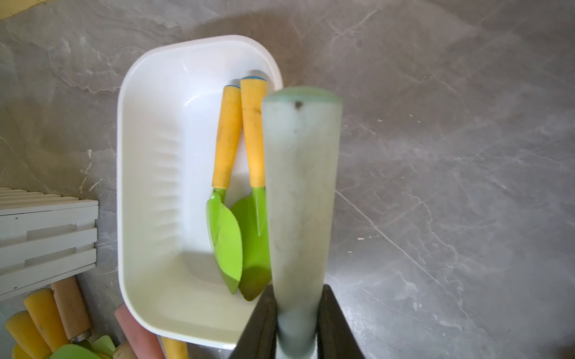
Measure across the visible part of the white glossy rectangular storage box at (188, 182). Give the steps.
Actual size ≈ 25.5 cm
Endpoints: (169, 337), (207, 38)
Size in the image = √((207 - 169)² + (337 - 38)²) = 301 px
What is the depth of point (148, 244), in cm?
21.2
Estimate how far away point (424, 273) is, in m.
0.198
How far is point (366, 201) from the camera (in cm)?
20.9
